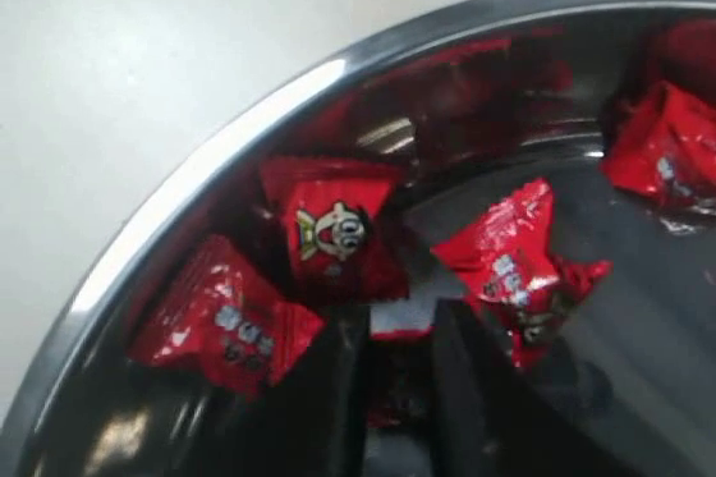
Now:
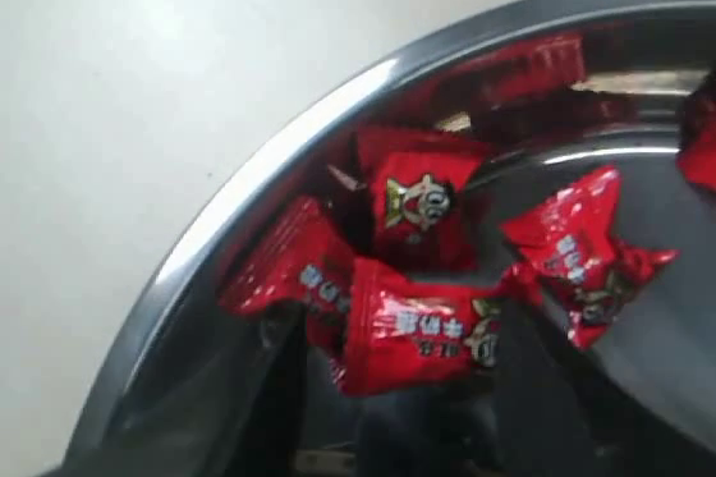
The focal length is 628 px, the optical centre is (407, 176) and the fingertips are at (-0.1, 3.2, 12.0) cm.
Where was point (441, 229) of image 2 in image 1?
[363, 258]
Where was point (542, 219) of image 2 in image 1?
[477, 238]
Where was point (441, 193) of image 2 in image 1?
[355, 221]
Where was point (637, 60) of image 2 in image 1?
[551, 68]
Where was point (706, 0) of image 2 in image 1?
[606, 4]
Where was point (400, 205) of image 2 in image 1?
[314, 236]
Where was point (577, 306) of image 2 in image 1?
[519, 328]
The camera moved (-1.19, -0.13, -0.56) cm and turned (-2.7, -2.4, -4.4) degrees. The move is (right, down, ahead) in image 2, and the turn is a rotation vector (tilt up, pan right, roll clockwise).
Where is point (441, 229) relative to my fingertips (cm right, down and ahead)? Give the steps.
In image 1: (363, 258)
Lens distortion: small
With the camera's turn undone = (363, 258) rotated by (2.7, 2.4, 4.4) degrees = (385, 225)
Disparity in x = 385 - 441 = -56 px
Pixels from centre = 385 - 407 = -22 px
Depth = (focal length * move right - pixels from centre * move ahead) / disparity = (628 * (-1.19) - (-22) * (-0.56)) / (-56) = (-747.32 - 12.32) / (-56) = -759.64 / (-56) = 13.6 cm
Right of the camera = (x - centre x) * depth / focal length = (441 - 407) * 13.6 / 628 = 0.7 cm
Down from the camera = (y - centre y) * depth / focal length = (229 - 176) * 13.6 / 628 = 1.1 cm
Offset = (right, down, depth) - fingertips = (0.7, 1.1, 13.6) - (-0.1, 3.2, 12.0) = (0.8, -2.1, 1.6) cm
Between the fingers? no
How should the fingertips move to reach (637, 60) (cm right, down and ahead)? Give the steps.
In image 1: (551, 68)
Lens distortion: small
With the camera's turn undone = (551, 68) rotated by (2.7, 2.4, 4.4) degrees = (590, 49)
Disparity in x = 590 - 637 = -47 px
Pixels from centre = 590 - 407 = 183 px
Depth = (focal length * move right - pixels from centre * move ahead) / disparity = (628 * (-1.19) - 183 * (-0.56)) / (-47) = (-747.32 - (-102.48)) / (-47) = -644.84 / (-47) = 13.7 cm
Right of the camera = (x - centre x) * depth / focal length = (637 - 407) * 13.7 / 628 = 5.0 cm
Down from the camera = (y - centre y) * depth / focal length = (60 - 176) * 13.7 / 628 = -2.5 cm
Offset = (right, down, depth) - fingertips = (5.0, -2.5, 13.7) - (-0.1, 3.2, 12.0) = (5.1, -5.7, 1.7) cm
Between the fingers? no
